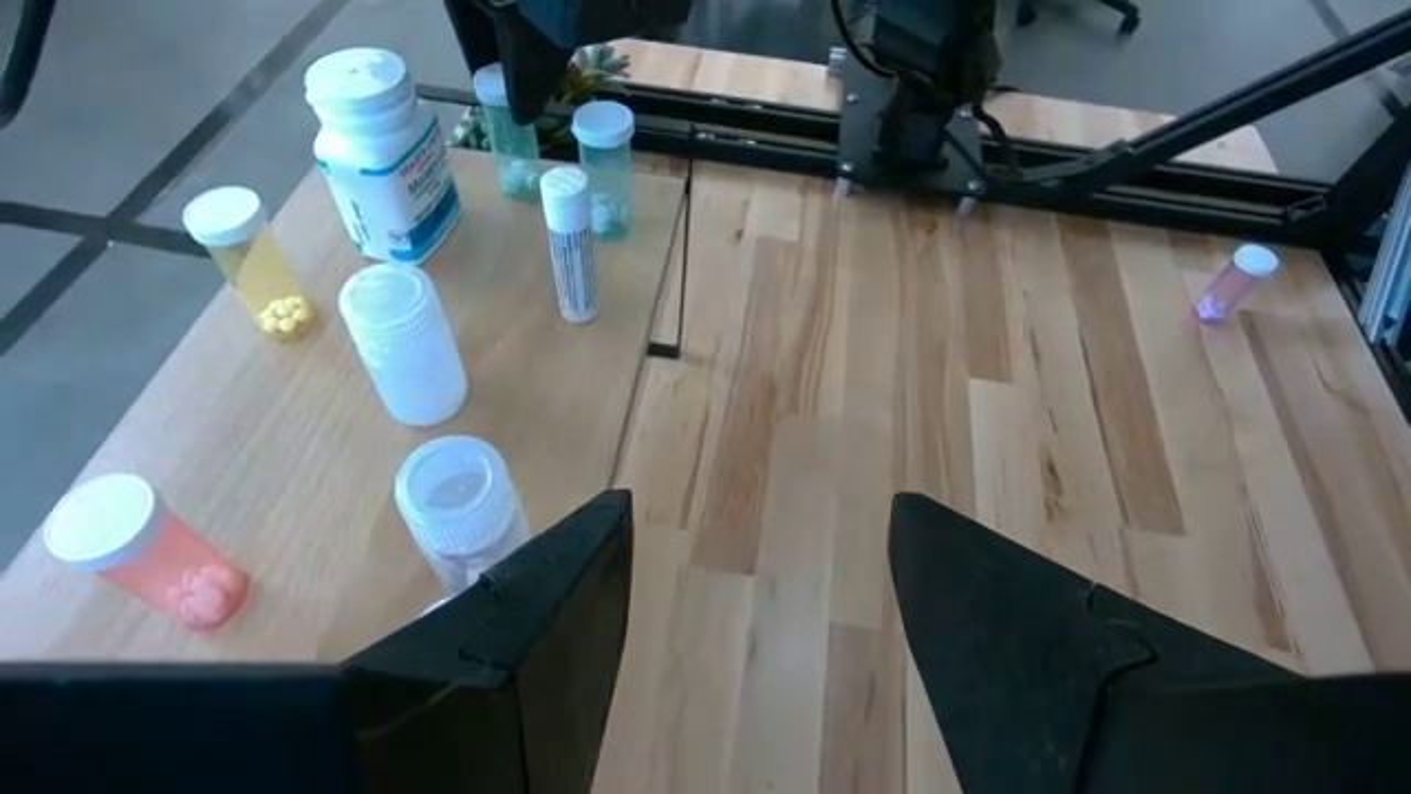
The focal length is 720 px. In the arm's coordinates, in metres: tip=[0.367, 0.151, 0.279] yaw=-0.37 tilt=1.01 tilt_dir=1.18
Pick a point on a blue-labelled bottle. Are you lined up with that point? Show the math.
Blue-labelled bottle: at (380, 144)
Spot straight below the gripper: below the image
Error right in the image ~ -0.145 m
Error up in the image ~ 0.212 m
Image right, in the arm's axes = (cos(yaw), sin(yaw)) = (cos(-0.37), sin(-0.37)) = (0.932, -0.362)
Image up, in the arm's axes = (-sin(yaw), cos(yaw)) = (0.362, 0.932)
Move = error right * image right + error up * image up = -0.145 * (0.932, -0.362) + 0.212 * (0.362, 0.932) = (-0.058, 0.250) m
Goal = tip + move = (0.367, 0.151) + (-0.058, 0.250) = (0.309, 0.401) m
Length of the move = sqrt((-0.058)**2 + 0.250**2) = 0.257 m
Lined up (within 0.02 m)? 0.257 >= 0.02, so no
